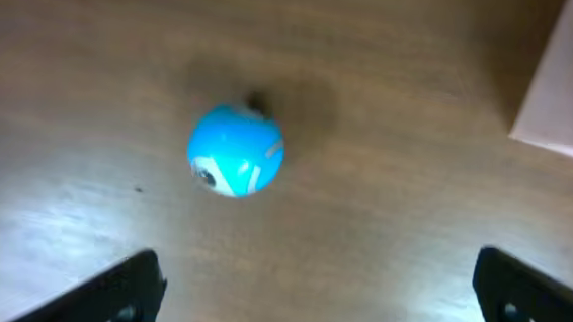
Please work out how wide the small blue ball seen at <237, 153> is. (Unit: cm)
5.9

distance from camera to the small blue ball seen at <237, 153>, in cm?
19.2

